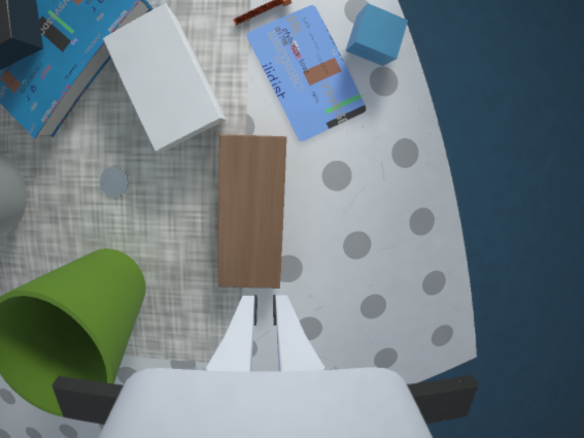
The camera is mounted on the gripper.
estimated depth of the bolt located at [265, 7] - 9.1 inches.
the coin located at [113, 181] / the block located at [250, 210] distance - 4.1 inches.
camera-to-coin located at [113, 181] distance - 9.9 inches.
distant one of the cup located at [54, 337], the spot at [435, 79] - The spot at [435, 79].
depth at the card located at [307, 72] - 9.8 inches.
